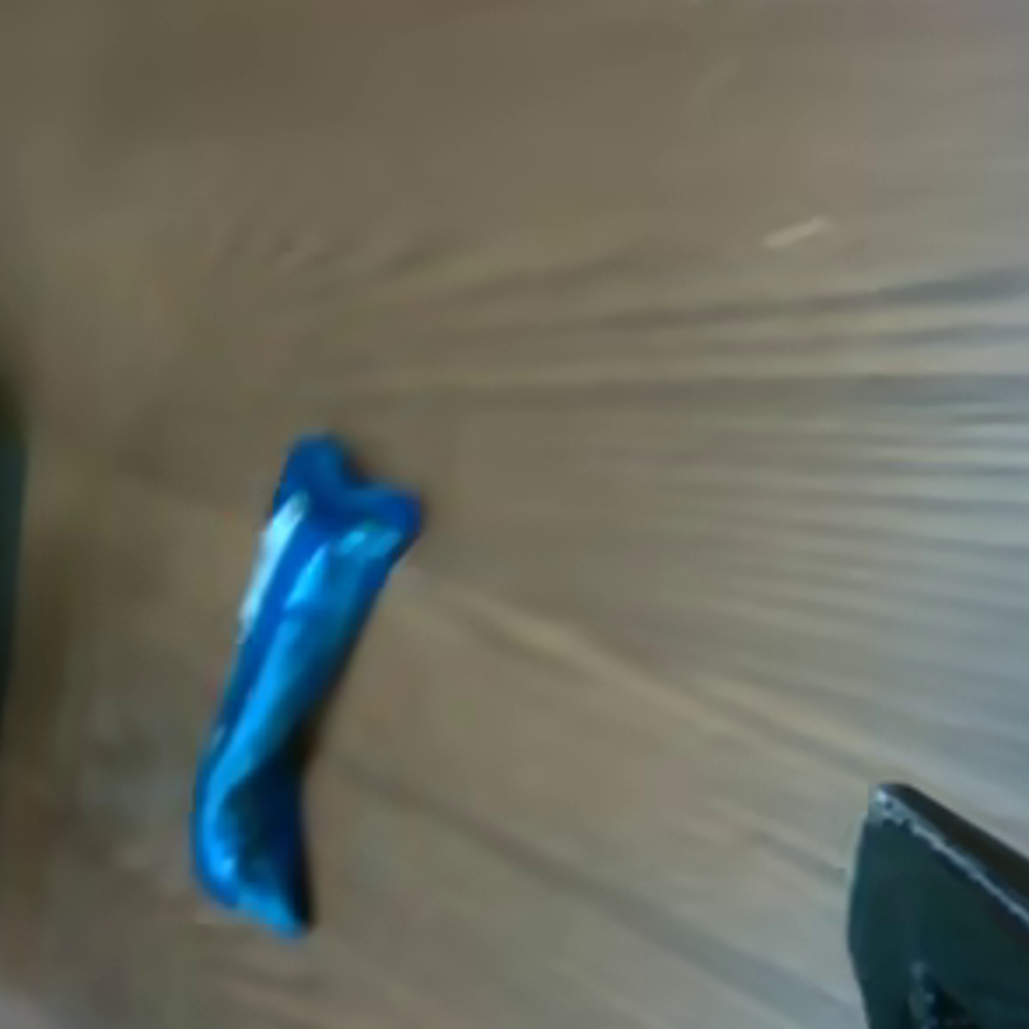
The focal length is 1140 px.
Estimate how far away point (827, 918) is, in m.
0.30
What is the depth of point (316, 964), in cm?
42.7
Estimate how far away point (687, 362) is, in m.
0.33
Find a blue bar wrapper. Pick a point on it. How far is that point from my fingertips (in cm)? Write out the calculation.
Where the fingertips would meet: at (407, 846), depth ~ 9.5 cm
Blue bar wrapper: at (344, 523), depth ~ 39.2 cm
Forward = object depth - fingertip depth = 39.2 - 9.5 = 29.7 cm
Right of the fingertips ~ -2.2 cm
Down from the fingertips ~ -0.2 cm
Straight-line distance = sqrt(forward**2 + right**2 + down**2) = sqrt(29.7**2 + (-2.2)**2 + (-0.2)**2) = 29.8 cm
